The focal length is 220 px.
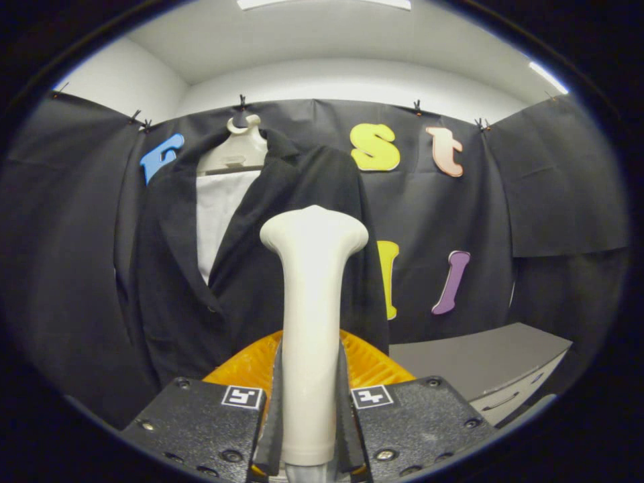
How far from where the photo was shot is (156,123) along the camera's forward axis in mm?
757

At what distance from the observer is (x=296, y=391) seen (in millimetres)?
84

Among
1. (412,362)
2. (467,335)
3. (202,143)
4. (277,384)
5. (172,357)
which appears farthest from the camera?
(467,335)

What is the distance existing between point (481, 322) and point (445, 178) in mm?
762

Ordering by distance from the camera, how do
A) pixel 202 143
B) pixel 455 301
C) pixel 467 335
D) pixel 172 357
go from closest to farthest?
pixel 172 357
pixel 202 143
pixel 467 335
pixel 455 301

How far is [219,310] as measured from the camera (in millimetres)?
261

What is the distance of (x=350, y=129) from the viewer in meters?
0.783

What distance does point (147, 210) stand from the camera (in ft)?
0.962

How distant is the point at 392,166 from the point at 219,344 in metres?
0.832

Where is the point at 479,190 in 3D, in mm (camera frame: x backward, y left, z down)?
(-749, -713, -266)

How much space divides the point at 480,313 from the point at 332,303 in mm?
998

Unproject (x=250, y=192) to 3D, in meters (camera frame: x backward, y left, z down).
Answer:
(-0.287, 0.100, -0.080)

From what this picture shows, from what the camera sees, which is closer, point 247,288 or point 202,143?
point 247,288

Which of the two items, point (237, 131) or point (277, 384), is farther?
point (237, 131)

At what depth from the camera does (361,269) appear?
32.4 centimetres

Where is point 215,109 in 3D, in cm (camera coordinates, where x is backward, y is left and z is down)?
(-80.0, 53.4, -78.8)

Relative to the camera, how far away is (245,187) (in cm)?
30.9

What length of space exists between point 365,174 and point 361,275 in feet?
1.845

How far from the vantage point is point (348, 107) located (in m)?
0.797

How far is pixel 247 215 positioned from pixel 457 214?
80.8 cm

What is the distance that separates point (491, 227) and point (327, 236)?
94.3cm

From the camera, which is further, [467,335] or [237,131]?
[467,335]

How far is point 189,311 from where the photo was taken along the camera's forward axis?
0.260 m
